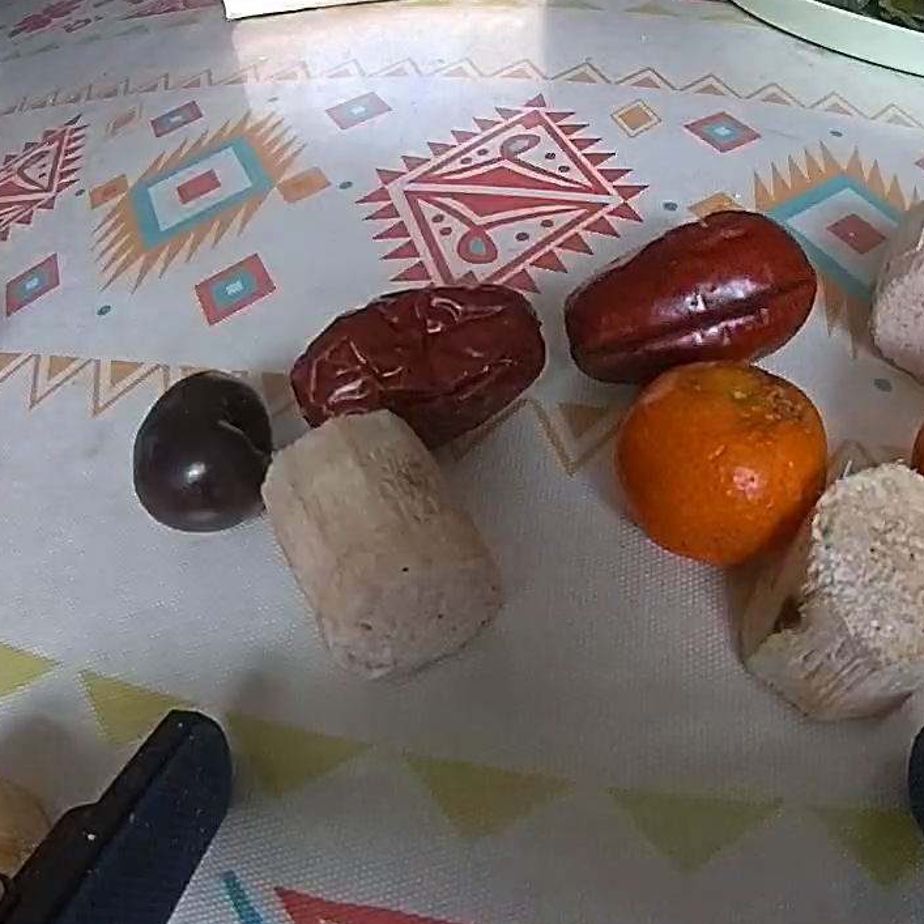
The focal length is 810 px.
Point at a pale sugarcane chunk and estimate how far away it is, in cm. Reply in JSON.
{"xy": [391, 569], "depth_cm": 10.1}
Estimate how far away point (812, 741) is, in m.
0.115
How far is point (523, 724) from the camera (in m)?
0.117
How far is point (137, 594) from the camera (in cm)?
12.8
